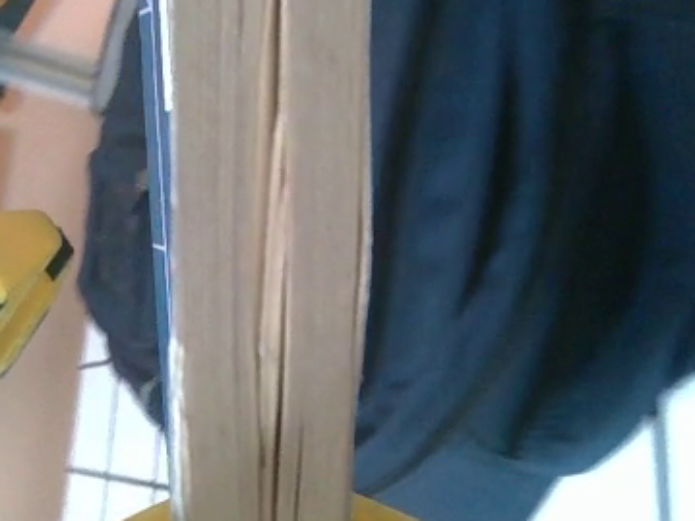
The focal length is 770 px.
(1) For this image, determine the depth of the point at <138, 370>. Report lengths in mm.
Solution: It's about 480 millimetres away.
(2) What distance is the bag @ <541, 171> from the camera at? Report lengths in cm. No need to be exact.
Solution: Roughly 25 centimetres.
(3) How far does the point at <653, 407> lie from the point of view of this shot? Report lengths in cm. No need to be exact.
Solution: Looks like 25 centimetres.
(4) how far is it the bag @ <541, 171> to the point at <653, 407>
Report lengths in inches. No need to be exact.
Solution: Straight line: 3 inches.
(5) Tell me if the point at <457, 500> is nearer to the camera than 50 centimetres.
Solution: Yes.
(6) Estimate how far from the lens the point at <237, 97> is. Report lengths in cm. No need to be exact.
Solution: 5 centimetres from the camera.
